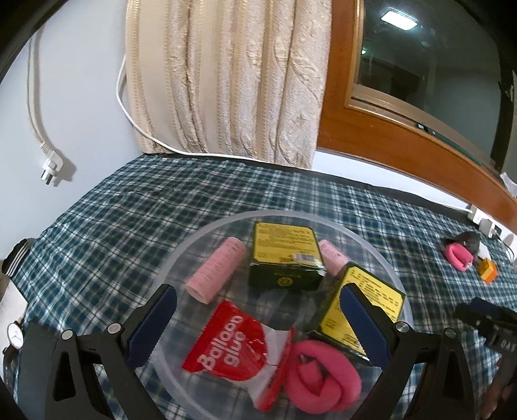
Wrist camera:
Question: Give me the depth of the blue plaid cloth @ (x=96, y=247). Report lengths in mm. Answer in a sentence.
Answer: From the lens, the blue plaid cloth @ (x=96, y=247) is about 192 mm away.

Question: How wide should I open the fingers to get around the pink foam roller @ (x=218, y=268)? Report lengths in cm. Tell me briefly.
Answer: For the pink foam roller @ (x=218, y=268), the width is 2.6 cm.

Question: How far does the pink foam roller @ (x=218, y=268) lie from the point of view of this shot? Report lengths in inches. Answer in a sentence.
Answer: From where the picture was taken, the pink foam roller @ (x=218, y=268) is about 6.8 in away.

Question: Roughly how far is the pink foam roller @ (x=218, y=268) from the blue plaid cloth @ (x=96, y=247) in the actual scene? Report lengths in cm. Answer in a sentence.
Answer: Measured in 3D, the distance from the pink foam roller @ (x=218, y=268) to the blue plaid cloth @ (x=96, y=247) is 17.7 cm.

